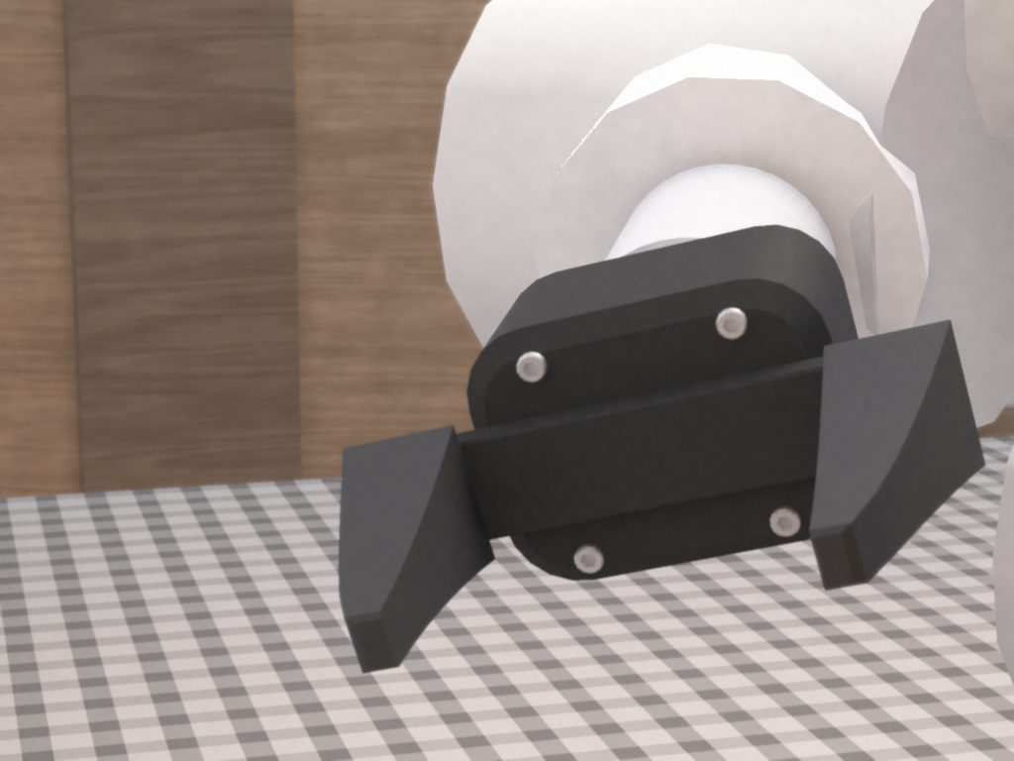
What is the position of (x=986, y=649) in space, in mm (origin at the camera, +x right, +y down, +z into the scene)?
(220, 123, 976)

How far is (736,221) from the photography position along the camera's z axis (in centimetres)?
39.6

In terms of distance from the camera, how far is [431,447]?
347 millimetres

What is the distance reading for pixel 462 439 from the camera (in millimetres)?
353

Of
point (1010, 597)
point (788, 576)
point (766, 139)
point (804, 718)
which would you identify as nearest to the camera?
point (766, 139)

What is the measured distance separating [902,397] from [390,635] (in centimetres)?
8.2

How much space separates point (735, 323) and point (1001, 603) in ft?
0.76

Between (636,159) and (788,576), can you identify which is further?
(788,576)

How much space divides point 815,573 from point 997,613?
0.56 meters

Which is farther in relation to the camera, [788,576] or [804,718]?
[788,576]

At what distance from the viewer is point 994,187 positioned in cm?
47.9

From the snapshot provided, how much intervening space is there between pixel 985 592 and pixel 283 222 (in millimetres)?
2232

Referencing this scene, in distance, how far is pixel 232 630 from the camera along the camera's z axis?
1.00 meters

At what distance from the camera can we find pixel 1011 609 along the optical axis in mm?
542

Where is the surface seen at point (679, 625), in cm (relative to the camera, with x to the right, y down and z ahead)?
(8.2, 11.6, 101.1)

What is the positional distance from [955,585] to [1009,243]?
24.19 inches

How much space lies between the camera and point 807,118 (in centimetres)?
43.1

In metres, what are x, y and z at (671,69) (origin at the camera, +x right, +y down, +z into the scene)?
(0.035, -0.066, 0.455)

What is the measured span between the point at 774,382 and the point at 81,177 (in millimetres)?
2861

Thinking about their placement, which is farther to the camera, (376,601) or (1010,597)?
(1010,597)

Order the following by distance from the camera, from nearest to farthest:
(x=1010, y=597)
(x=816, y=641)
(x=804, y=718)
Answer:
(x=1010, y=597) < (x=804, y=718) < (x=816, y=641)

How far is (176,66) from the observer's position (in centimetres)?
311.2

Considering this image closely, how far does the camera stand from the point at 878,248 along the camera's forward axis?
43.7 centimetres
